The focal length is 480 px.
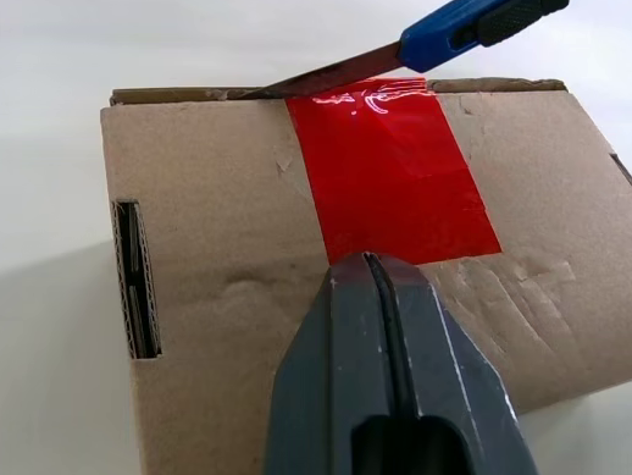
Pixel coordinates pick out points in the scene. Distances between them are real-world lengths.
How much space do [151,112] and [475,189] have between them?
8.4 cm

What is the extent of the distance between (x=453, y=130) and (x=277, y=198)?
0.06 meters

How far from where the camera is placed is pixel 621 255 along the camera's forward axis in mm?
121

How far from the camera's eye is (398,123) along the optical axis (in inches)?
5.17

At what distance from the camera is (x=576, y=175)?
13.4cm

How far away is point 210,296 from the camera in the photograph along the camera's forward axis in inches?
3.84

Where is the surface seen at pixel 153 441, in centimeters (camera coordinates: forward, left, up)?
(8.3, 2.8, -3.5)

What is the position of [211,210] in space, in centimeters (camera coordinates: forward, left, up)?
(10.7, 2.3, 0.6)

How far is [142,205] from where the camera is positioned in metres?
0.10

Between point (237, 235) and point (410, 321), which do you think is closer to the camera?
point (410, 321)

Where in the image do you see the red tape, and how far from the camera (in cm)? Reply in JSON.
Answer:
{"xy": [392, 172], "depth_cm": 12.3}

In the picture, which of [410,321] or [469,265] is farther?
[469,265]

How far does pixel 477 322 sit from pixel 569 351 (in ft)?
0.07

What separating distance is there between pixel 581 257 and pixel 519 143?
38 mm

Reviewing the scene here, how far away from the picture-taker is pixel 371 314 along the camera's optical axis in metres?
0.07

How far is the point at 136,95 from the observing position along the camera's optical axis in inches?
4.70

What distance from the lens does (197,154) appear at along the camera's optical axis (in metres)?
0.11
